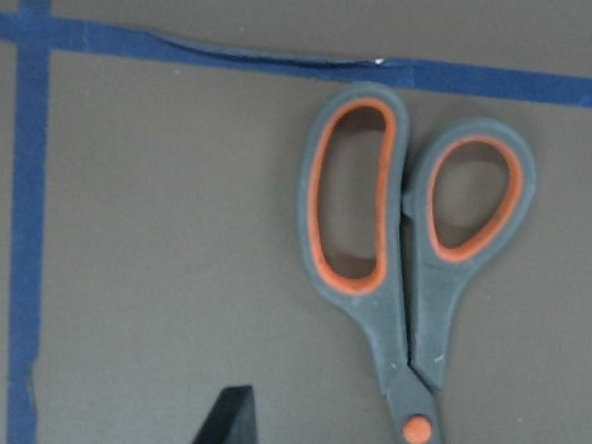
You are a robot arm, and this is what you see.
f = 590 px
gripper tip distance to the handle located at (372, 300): 4.4 centimeters.
